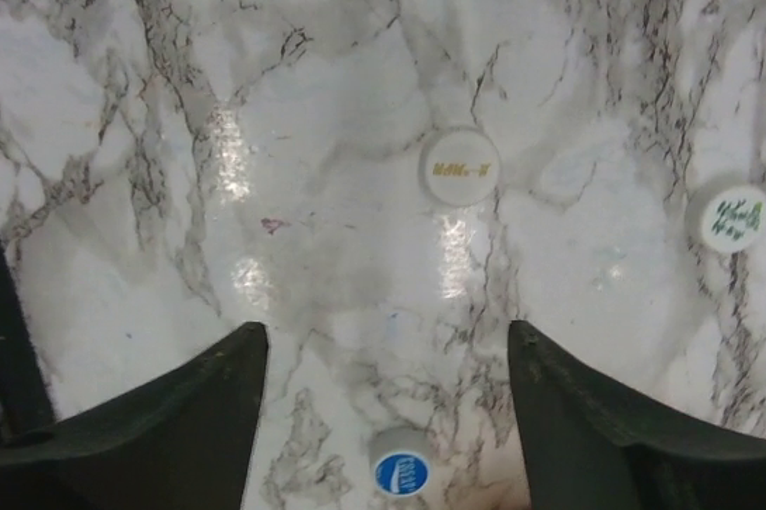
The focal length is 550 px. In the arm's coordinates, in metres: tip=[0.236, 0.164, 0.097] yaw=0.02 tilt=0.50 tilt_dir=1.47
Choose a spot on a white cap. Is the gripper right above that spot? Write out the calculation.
White cap: pixel (463, 166)
Spot straight below the gripper: (379, 234)
Offset right in the image ~ 0.033 m
Offset up in the image ~ 0.029 m
Image right, in the arm's axes = (cos(yaw), sin(yaw)) = (cos(0.02), sin(0.02)) = (1.000, 0.020)
Image up, in the arm's axes = (-sin(yaw), cos(yaw)) = (-0.020, 1.000)
Move = offset right * image right + offset up * image up = 0.033 * (1.000, 0.020) + 0.029 * (-0.020, 1.000) = (0.032, 0.030) m
New position = tip + move = (0.236, 0.164) + (0.032, 0.030) = (0.268, 0.194) m
Distance to move = sqrt(0.032**2 + 0.030**2) = 0.044 m
Lined up (within 0.02 m)? 0.044 >= 0.02, so no
